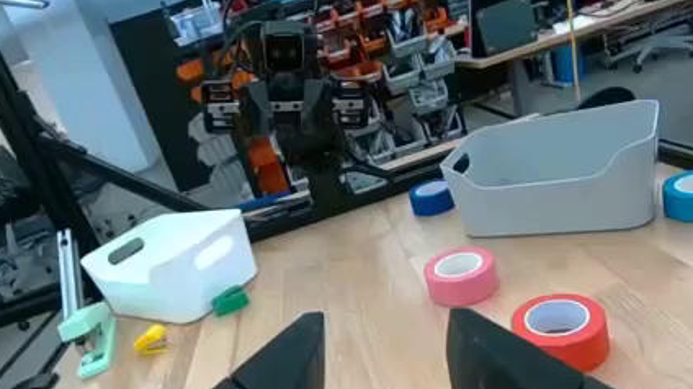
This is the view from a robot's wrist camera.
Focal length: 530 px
Q: Imagine wiping the image blank with a sideways stroke beginning at the left border. Does the pink roll at [463, 283] vanish ahead of the centre point?
(1) yes (2) no
A: (2)
Q: Would a small move of the gripper to the camera's left take it farther from the red tape roll at [561, 321]?
(1) no (2) yes
A: (2)
